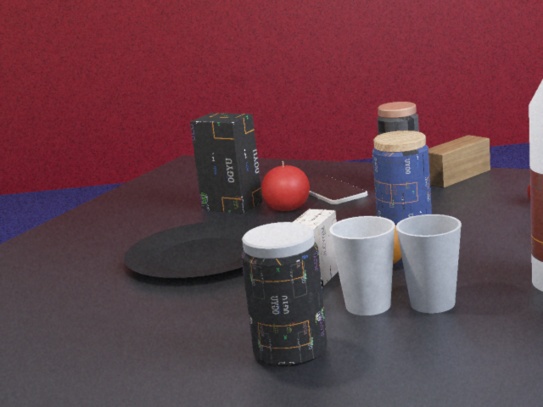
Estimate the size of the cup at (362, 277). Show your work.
True span ≈ 12.6 cm
Edge pixels: (362, 216), (362, 315)
Apparent span = 315 − 216 = 99 px
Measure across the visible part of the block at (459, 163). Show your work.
True span ≈ 7.1 cm
Edge pixels: (452, 141), (465, 179)
Apparent span = √((465 − 452)² + (179 − 141)²) = 40 px
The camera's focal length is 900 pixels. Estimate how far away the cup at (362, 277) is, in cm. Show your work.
Depth = focal length × true span ÷ apparent span = 900 × 12.6 ÷ 99 = 114.5 cm
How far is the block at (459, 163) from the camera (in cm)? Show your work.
Depth = focal length × true span ÷ apparent span = 900 × 7.1 ÷ 40 = 159.8 cm
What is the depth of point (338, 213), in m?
1.504
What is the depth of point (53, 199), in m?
4.580
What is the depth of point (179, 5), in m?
4.462
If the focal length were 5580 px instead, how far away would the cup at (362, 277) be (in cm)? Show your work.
Depth = focal length × true span ÷ apparent span = 5580 × 12.6 ÷ 99 = 710.2 cm
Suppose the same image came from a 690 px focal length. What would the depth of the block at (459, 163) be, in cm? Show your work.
Depth = focal length × true span ÷ apparent span = 690 × 7.1 ÷ 40 = 122.5 cm
